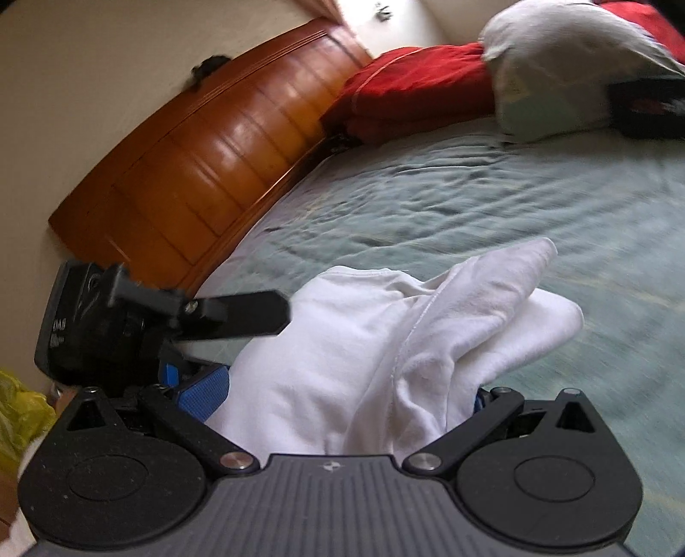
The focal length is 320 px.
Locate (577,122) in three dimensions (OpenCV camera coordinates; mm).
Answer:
(412, -290, 357)

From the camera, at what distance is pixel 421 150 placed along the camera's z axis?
666mm

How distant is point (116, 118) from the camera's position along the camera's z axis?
0.786m

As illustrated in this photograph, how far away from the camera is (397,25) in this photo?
148.6 centimetres

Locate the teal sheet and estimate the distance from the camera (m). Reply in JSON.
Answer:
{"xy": [514, 193], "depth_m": 0.377}

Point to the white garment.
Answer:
(386, 333)

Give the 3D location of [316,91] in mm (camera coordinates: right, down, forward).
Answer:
(-66, -832, 1115)

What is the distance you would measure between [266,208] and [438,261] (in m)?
0.810

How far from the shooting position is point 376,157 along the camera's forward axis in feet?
2.686

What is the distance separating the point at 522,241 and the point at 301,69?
120.6 centimetres

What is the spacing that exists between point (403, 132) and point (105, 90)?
1.046 m

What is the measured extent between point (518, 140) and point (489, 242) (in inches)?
10.94

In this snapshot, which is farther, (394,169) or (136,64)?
(136,64)

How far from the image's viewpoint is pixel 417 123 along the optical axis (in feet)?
2.440

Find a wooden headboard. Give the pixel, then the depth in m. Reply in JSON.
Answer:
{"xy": [192, 162], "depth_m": 0.913}

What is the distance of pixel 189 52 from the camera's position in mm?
876

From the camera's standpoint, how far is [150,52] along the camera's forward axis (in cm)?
79.5

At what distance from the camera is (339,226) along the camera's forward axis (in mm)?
619

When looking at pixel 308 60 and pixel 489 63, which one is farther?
pixel 308 60

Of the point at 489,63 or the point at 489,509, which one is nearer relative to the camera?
the point at 489,509
